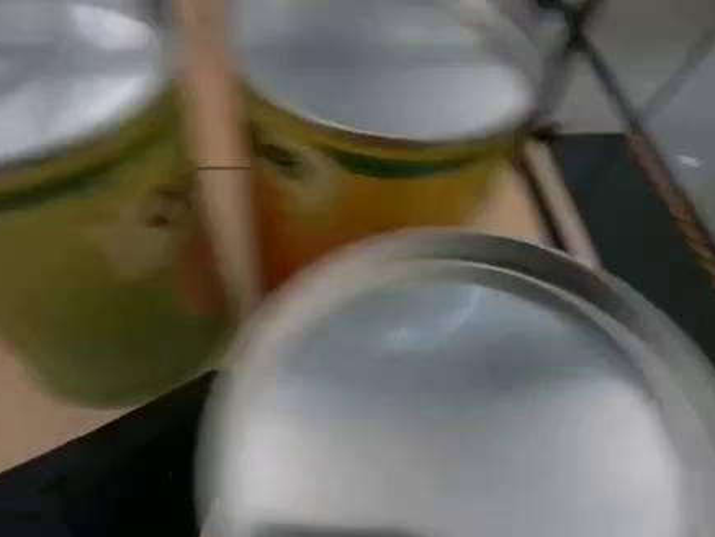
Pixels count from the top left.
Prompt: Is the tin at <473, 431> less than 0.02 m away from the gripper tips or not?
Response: no

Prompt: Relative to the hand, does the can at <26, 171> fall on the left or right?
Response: left

